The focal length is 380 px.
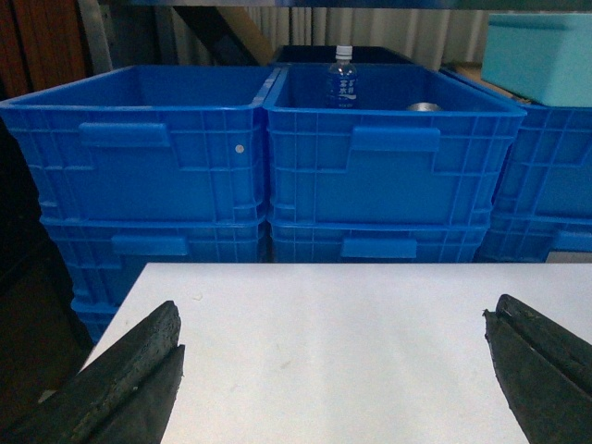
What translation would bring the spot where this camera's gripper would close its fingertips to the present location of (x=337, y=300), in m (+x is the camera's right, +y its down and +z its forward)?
(0.032, 0.064, 0.370)

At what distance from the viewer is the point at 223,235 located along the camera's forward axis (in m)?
0.527

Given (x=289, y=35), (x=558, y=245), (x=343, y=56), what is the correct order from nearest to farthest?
(x=558, y=245) → (x=343, y=56) → (x=289, y=35)

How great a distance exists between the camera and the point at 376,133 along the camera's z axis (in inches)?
17.41

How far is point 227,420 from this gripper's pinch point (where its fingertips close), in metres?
0.283

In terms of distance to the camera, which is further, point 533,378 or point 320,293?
point 320,293

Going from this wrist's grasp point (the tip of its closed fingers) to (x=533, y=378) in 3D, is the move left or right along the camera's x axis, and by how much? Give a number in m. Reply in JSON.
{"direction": "right", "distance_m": 0.044}

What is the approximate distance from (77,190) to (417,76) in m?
0.700

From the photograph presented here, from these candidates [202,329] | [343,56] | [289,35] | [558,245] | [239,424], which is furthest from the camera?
[289,35]

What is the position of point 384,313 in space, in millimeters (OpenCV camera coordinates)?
(96, 99, 452)

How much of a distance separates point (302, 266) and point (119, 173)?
26.8 cm

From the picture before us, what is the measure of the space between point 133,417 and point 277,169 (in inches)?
16.76

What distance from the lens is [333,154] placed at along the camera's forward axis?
471 millimetres

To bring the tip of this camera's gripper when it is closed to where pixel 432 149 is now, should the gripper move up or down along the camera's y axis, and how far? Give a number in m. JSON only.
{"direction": "up", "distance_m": 0.121}

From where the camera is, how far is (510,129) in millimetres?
458

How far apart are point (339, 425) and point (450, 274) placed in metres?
0.280

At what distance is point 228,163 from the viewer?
0.470 meters

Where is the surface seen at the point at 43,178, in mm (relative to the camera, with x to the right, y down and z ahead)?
(-339, -67, 485)

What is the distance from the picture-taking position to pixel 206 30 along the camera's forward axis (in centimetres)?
117.3

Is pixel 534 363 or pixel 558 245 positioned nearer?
pixel 534 363

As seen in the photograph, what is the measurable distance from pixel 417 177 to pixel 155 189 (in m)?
0.341

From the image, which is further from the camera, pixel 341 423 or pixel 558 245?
pixel 558 245

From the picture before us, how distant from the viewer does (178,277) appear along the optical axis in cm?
50.2

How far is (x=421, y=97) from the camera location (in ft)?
2.736

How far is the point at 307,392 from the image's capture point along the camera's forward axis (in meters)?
0.356

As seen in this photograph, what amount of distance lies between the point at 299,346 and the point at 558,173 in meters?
0.432

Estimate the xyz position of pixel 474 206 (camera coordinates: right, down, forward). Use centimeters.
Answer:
(23.3, -3.3, 51.4)
